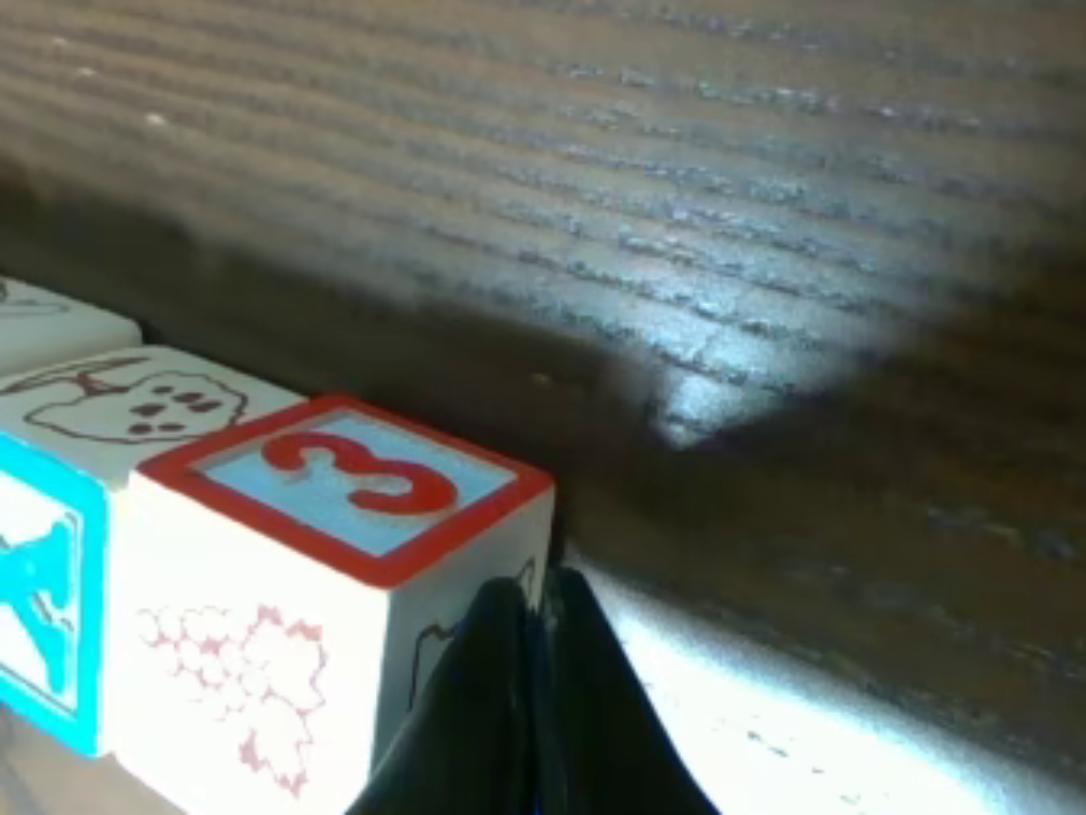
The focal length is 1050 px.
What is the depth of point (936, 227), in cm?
8.6
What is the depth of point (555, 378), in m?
0.105
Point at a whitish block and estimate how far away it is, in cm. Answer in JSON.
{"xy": [40, 439], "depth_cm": 10.0}
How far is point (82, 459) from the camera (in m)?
0.098
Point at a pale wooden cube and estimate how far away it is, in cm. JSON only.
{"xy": [317, 529], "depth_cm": 8.8}
